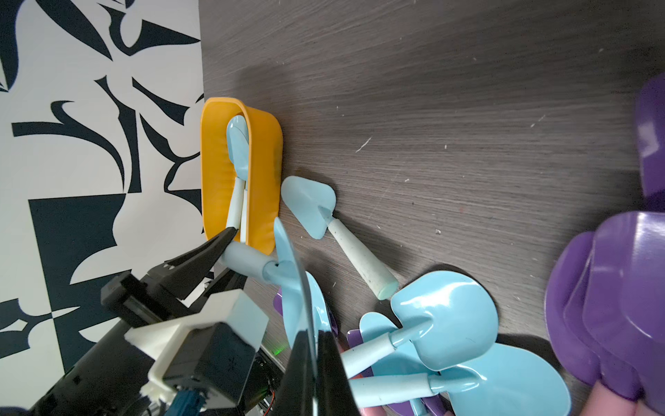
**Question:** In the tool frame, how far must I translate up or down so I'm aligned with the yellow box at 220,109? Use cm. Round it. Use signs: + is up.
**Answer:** 6

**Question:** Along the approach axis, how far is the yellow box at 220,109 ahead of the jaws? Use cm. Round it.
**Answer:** 33

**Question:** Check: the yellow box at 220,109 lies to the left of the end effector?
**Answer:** yes

